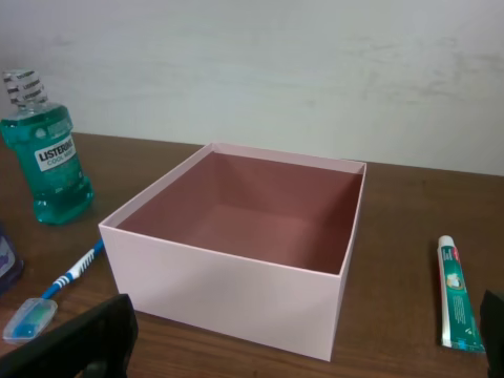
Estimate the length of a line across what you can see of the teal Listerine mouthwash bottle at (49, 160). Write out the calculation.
Real size ≈ 17.8 cm
Opposite edges: (15, 69), (71, 219)
Size in pixels = √((71 - 15)² + (219 - 69)²) = 160 px
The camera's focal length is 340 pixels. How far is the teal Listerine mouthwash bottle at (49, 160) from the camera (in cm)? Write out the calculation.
Distance = focal length · real size / size in pixels = 340 · 17.8 / 160 = 37.8 cm
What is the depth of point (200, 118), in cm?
64.1
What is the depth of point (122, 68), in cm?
61.9
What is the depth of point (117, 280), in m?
0.293
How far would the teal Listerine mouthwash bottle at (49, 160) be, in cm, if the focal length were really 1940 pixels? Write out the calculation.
Distance = focal length · real size / size in pixels = 1940 · 17.8 / 160 = 215.8 cm
